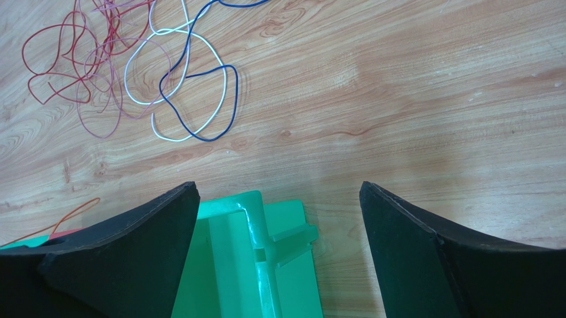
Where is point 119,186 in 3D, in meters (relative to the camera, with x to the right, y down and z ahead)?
(-0.199, 0.035, 0.353)

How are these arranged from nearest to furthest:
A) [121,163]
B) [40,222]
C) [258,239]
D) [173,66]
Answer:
[258,239] < [173,66] < [121,163] < [40,222]

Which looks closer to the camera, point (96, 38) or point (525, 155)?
point (525, 155)

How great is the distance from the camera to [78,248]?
0.215 ft

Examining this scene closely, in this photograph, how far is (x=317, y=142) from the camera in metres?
0.228

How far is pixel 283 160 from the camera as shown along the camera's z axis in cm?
24.3

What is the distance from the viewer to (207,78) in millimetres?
291

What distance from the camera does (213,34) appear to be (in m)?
0.291

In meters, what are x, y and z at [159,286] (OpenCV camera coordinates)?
(-0.043, 0.046, 0.102)

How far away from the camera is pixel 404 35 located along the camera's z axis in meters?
0.201

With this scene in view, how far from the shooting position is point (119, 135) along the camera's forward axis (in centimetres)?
36.0

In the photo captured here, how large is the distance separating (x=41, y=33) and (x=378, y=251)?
64.0cm

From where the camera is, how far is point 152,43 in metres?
0.339

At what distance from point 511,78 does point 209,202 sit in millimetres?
197

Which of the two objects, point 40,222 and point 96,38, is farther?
point 40,222

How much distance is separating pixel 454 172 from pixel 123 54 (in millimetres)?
393

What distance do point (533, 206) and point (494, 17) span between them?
11.7 cm

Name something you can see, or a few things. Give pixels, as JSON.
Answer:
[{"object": "dark blue strand", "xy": [236, 97]}, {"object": "white strand", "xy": [179, 86]}]
